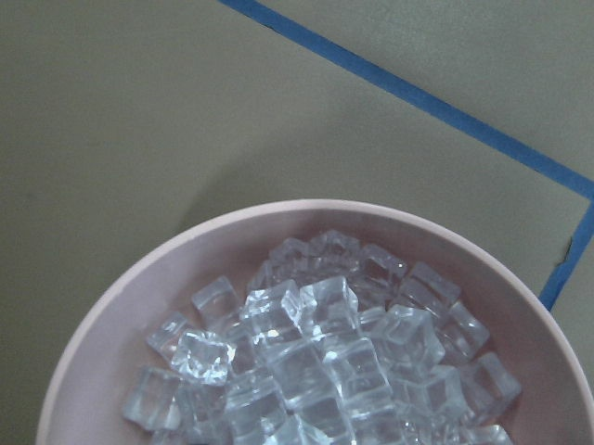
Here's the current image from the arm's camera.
Q1. Could you estimate how far the pink bowl near (139, 287) is from the camera? Give it in m. Return JSON.
A1. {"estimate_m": 0.160}

Q2. Which object has the greater depth, point (26, 95) or the ice near (316, 351)? Return JSON.
A2. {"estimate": "point (26, 95)"}

Q3. Say the depth of point (148, 412). Give it in m. Return JSON.
A3. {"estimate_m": 0.199}

Q4. Point (89, 98) is how far from the camera? Give it in m. Return JSON.
A4. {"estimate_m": 0.247}

Q5. distance from camera to point (128, 226)? Give it in m. Return JSON.
A5. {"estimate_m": 0.248}

Q6. Tell me the distance between the camera and point (484, 342). Give it in m. Return JSON.
A6. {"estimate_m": 0.192}

